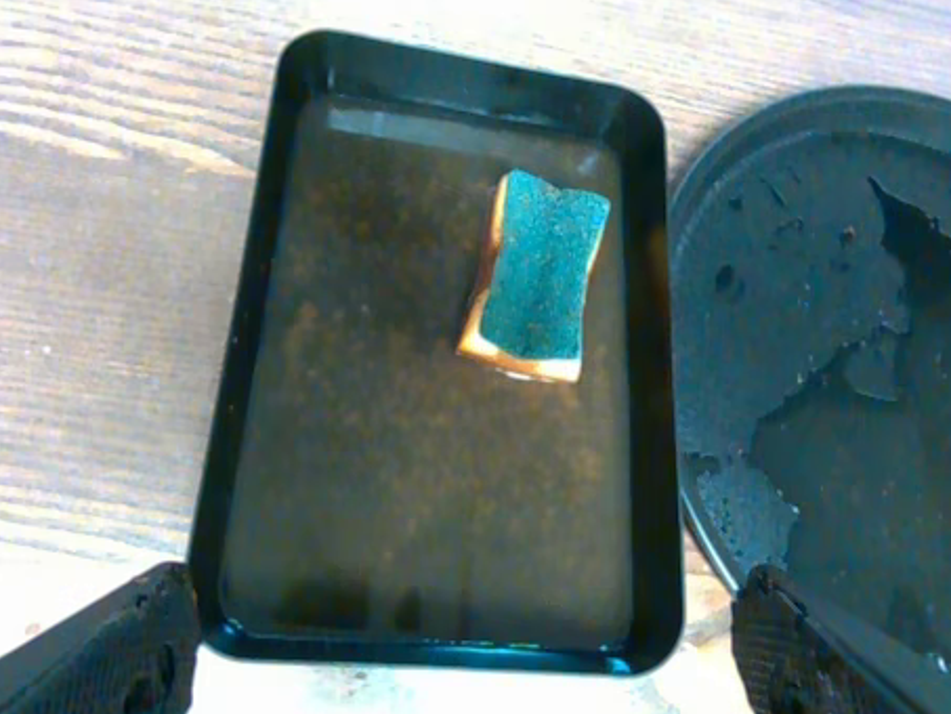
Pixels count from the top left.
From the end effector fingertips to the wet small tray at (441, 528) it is 0.199 m.
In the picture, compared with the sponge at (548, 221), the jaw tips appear lower.
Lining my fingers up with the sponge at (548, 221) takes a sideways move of 0.038 m right.
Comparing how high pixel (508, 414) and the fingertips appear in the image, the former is higher.
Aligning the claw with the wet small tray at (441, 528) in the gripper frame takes 0.010 m left and 0.120 m down.
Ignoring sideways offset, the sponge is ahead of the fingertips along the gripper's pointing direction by 0.244 m.
